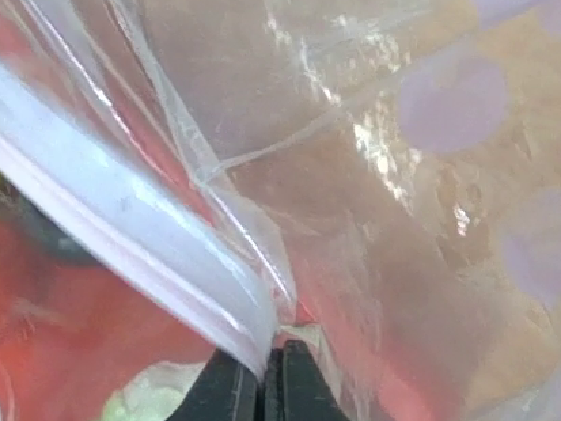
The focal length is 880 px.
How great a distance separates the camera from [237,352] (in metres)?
0.131

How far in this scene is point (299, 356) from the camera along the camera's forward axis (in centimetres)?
13.2

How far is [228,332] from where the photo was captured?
132mm

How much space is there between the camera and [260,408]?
0.370ft
